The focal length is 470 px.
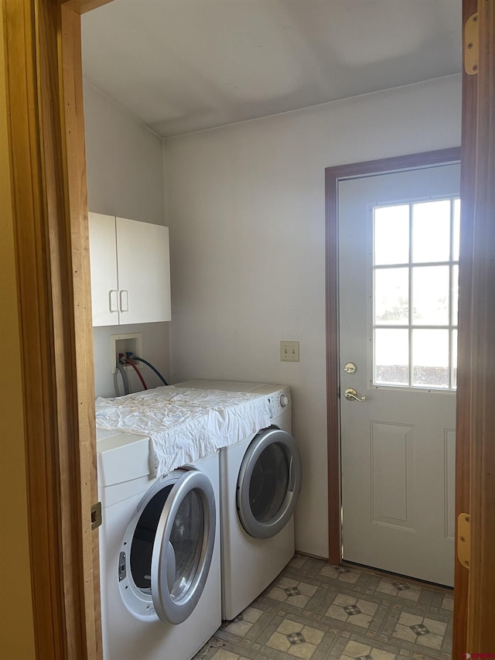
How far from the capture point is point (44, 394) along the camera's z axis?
939 mm

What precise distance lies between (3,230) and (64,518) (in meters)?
0.61

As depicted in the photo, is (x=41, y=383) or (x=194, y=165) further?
(x=194, y=165)

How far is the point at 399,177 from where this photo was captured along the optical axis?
86.7 inches

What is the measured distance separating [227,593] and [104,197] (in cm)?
196

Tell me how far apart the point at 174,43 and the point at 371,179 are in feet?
3.51

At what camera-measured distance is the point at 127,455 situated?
1.43m

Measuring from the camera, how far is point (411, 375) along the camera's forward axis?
7.29ft

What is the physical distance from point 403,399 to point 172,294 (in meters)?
1.47

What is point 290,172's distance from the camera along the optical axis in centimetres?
246

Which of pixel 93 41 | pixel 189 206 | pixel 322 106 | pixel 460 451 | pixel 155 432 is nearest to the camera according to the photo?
pixel 460 451

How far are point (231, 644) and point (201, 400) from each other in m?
0.99

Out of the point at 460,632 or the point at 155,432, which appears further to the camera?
the point at 155,432

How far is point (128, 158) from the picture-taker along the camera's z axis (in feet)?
8.37

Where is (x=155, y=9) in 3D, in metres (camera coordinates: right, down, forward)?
(-0.35, -1.20, 1.75)

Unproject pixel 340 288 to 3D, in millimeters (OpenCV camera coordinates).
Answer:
(472, -211, 2361)

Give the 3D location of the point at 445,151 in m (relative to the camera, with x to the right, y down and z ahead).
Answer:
(0.88, -0.79, 2.07)

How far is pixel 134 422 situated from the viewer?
5.65ft

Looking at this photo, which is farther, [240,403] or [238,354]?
[238,354]

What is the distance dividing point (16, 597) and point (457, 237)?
2073 mm

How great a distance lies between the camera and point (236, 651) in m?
1.85

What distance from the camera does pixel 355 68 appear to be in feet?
6.68

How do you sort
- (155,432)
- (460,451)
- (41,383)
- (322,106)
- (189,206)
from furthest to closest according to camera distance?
(189,206), (322,106), (155,432), (41,383), (460,451)
